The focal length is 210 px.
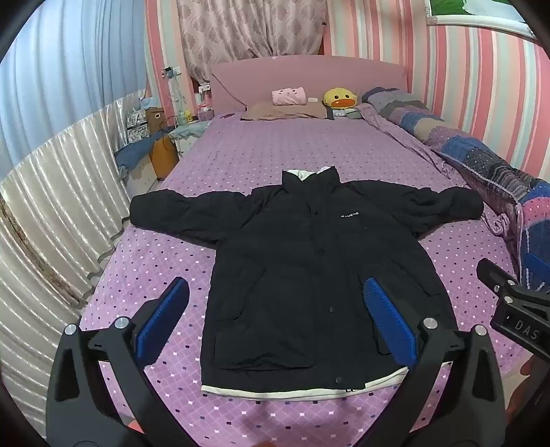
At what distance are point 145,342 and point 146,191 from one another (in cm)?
204.5

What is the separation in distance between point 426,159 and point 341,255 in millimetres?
925

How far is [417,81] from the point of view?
1437mm

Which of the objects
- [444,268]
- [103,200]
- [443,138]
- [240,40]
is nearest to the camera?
[444,268]

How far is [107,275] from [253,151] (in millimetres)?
897

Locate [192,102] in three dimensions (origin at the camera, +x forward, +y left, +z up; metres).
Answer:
(1.880, 0.868, 1.248)

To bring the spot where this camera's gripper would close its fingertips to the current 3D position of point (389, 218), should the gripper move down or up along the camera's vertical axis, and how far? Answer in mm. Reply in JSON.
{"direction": "up", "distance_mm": 41}

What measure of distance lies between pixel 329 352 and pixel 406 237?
1.192 ft

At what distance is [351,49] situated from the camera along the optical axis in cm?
152.3

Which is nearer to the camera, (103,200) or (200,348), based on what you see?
(200,348)

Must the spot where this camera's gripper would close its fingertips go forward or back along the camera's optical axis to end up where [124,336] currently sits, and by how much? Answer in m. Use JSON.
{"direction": "back", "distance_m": 0.073}

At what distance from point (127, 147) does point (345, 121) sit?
198.6 cm

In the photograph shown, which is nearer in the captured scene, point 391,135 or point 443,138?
point 443,138

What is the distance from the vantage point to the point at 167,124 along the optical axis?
195.9cm

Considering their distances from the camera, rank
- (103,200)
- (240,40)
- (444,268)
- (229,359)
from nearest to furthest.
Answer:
1. (229,359)
2. (444,268)
3. (103,200)
4. (240,40)

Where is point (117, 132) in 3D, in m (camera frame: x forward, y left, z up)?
(1.523, 1.536, 0.857)

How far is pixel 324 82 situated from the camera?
65.26 inches

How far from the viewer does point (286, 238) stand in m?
0.530

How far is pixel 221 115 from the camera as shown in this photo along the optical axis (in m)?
1.826

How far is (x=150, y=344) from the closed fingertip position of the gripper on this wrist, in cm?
8.4

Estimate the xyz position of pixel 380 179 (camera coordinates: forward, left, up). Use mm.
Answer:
(815, -452, 173)

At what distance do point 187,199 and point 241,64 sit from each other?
1.679 metres

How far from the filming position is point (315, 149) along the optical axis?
1065 millimetres

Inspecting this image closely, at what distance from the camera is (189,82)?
1.735 metres

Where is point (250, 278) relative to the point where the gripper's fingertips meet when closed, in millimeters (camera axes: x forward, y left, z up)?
(306, 50, -88)

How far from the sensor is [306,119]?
1.542m

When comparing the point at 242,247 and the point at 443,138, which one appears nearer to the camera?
the point at 242,247
